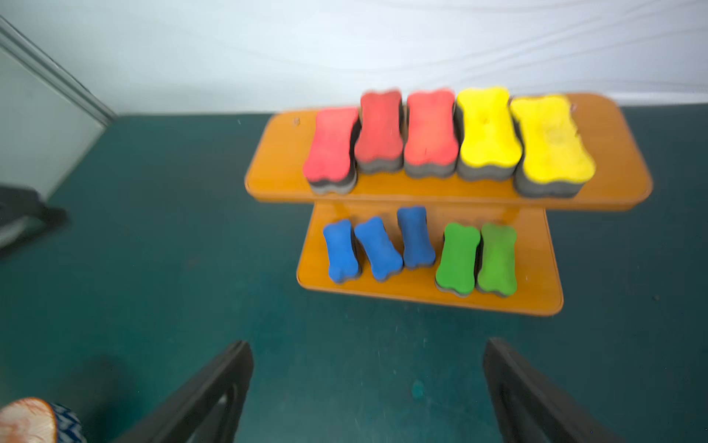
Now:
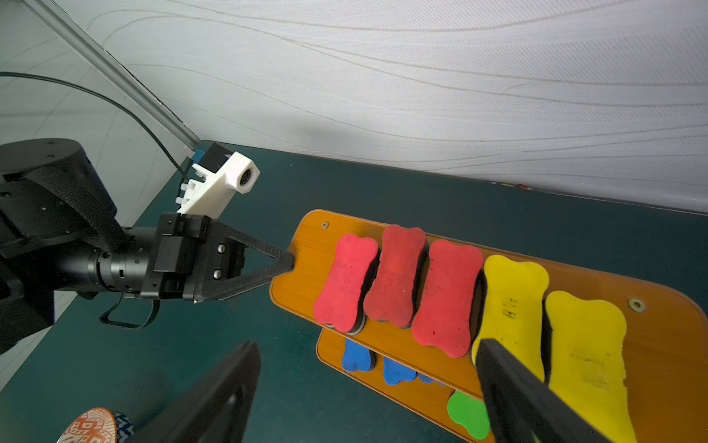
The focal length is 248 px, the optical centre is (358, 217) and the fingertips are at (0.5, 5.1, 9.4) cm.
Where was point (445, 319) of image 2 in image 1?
[433, 140]
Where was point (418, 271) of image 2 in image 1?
[400, 117]
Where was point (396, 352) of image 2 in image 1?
[393, 191]
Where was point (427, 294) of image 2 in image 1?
[412, 129]
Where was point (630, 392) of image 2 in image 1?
[581, 138]
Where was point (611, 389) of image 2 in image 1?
[568, 141]
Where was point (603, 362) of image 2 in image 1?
[559, 128]
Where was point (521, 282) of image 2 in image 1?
[489, 100]
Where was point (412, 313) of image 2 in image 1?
[403, 145]
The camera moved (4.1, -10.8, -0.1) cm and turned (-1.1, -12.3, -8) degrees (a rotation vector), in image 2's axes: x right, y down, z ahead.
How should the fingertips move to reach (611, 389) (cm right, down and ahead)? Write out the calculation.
Same point in image 1: (568, 141)
Lens distortion: small
Corrected for the turn = (568, 141) rotated by (1.1, 12.3, 8) degrees = (696, 158)
Parallax in y = 158 - 389 = -231 px
Pixels from centre = 158 - 217 = -59 px
Depth = (focal length * move down - pixels from centre * move ahead) / parallax = (248 * (-10.8) - (-59) * (-0.1)) / (-231) = (-2678.4 - 5.9) / (-231) = -2684.3 / (-231) = 11.6 cm
Right of the camera ≈ 11.8 cm
Down from the camera ≈ 7.5 cm
From the fingertips = (right, down, depth) - fingertips = (11.8, 7.5, 11.6) - (0.5, 5.1, 9.4) = (11.3, 2.4, 2.2) cm
Would closing now pinch that exact spot? no
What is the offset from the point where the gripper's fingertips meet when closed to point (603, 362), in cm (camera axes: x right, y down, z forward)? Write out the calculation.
Same point in image 1: (559, 128)
Lens distortion: small
Corrected for the turn = (559, 128) rotated by (1.1, 12.3, 8) degrees = (685, 140)
Parallax in y = 140 - 362 = -222 px
Pixels from centre = 140 - 217 = -77 px
Depth = (focal length * move down - pixels from centre * move ahead) / parallax = (248 * (-10.8) - (-77) * (-0.1)) / (-222) = (-2678.4 - 7.7) / (-222) = -2686.1 / (-222) = 12.1 cm
Right of the camera ≈ 11.9 cm
Down from the camera ≈ 6.6 cm
From the fingertips = (right, down, depth) - fingertips = (11.9, 6.6, 12.1) - (0.5, 5.1, 9.4) = (11.4, 1.5, 2.7) cm
Would closing now pinch that exact spot? no
